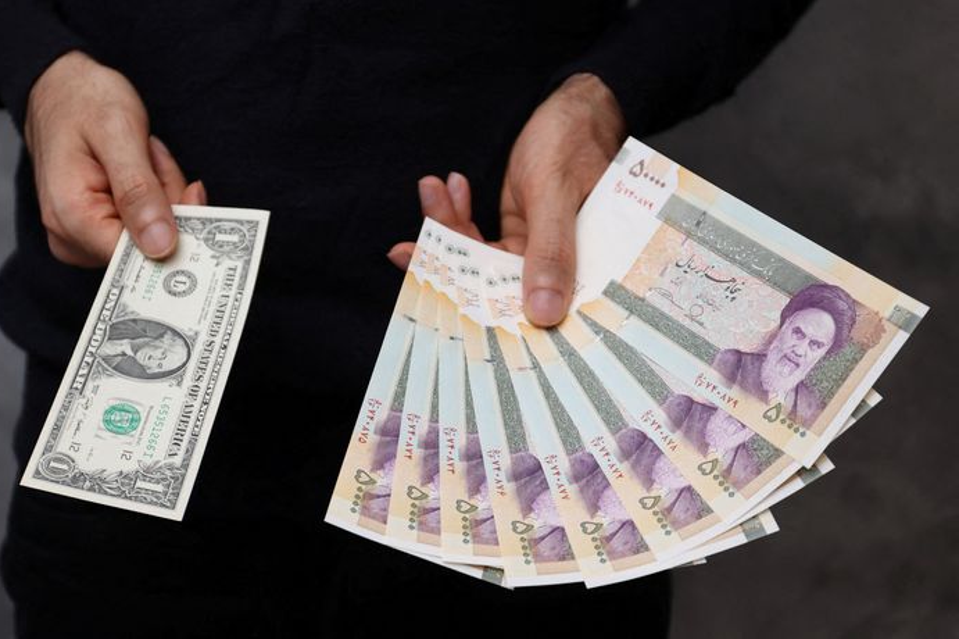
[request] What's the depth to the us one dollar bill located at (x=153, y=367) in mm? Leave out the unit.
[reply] 749
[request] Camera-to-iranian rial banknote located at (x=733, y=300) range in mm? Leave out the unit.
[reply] 752
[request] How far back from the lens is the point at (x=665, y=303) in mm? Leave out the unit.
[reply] 758
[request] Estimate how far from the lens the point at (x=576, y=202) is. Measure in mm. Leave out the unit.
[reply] 764
